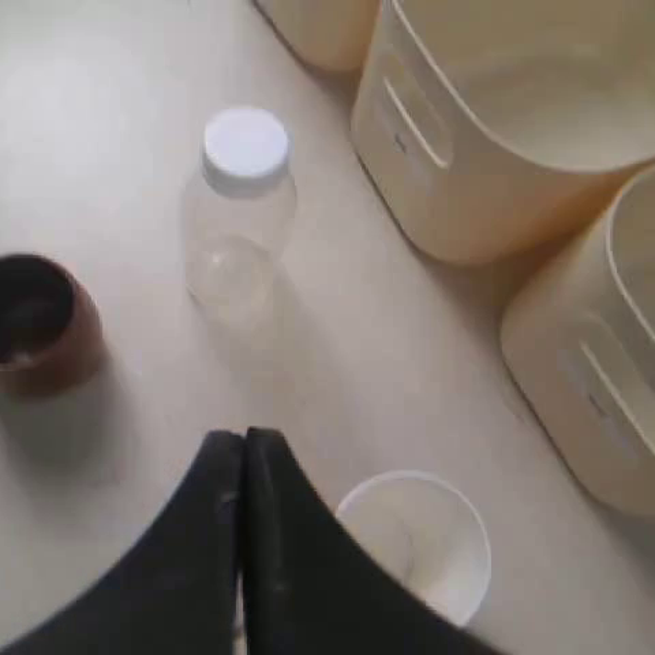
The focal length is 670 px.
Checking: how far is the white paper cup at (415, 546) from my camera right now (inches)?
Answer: 14.9 inches
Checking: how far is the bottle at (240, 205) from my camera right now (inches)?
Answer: 12.2 inches
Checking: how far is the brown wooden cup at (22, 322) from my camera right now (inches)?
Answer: 15.1 inches
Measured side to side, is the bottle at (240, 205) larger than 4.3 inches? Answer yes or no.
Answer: no
